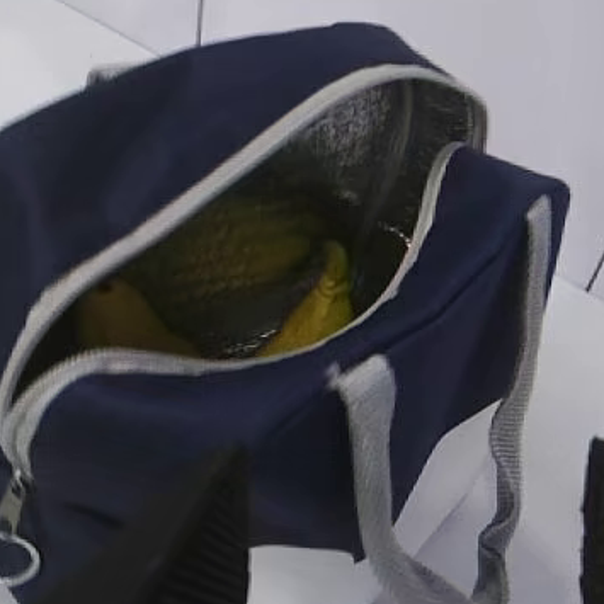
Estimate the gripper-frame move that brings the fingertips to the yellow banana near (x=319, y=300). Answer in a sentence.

The fingertips will meet the yellow banana near (x=319, y=300) after a gripper-frame move of 0.045 m left, 0.097 m down and 0.310 m forward.

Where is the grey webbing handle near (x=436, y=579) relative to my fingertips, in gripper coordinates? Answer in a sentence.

You'd move 0.009 m right, 0.109 m down and 0.107 m forward.

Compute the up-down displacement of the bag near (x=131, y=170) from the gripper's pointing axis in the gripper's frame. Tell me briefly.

Approximately 0.007 m up.

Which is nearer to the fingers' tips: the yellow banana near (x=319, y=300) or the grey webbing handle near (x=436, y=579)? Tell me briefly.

closer: the grey webbing handle

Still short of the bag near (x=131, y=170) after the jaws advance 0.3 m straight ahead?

No.

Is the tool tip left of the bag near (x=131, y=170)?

No.

